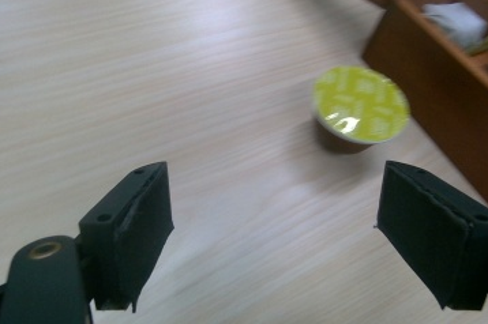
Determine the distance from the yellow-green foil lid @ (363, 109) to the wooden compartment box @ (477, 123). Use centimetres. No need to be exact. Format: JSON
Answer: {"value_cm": 7}
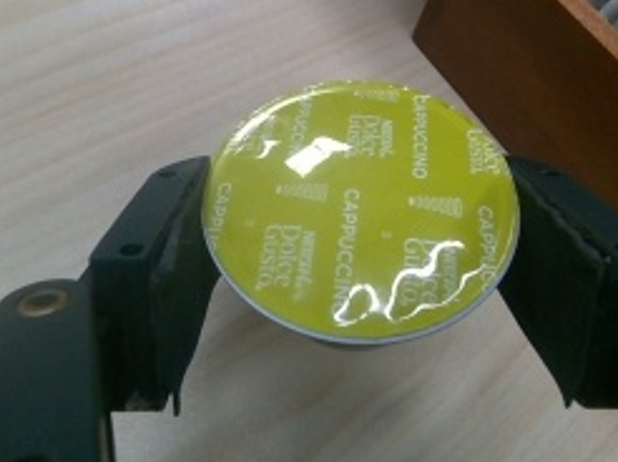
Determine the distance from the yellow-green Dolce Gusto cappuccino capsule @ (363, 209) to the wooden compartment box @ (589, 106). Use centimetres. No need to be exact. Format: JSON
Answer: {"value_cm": 8}
